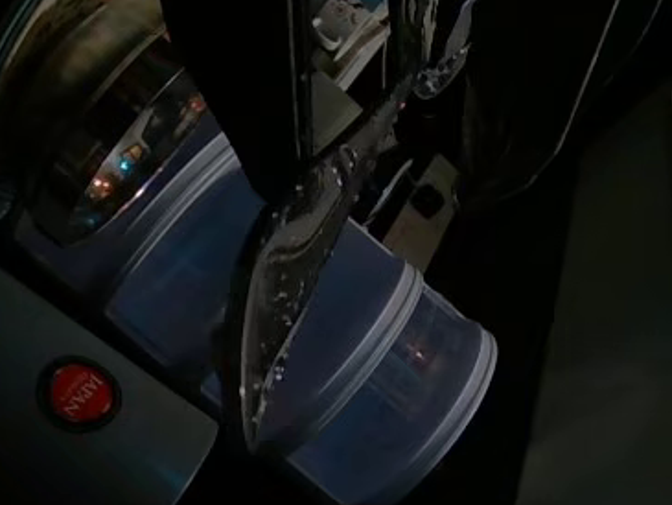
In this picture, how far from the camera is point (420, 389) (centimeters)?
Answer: Roughly 60.5 centimeters.
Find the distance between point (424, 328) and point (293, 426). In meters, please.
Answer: 0.142 meters
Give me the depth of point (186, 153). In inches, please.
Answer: Roughly 22.7 inches.
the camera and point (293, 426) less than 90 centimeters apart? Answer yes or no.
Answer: Yes.
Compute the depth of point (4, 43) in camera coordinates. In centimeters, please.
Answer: Maybe 36.0 centimeters.
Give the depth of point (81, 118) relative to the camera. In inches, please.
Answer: It's roughly 15.1 inches from the lens.
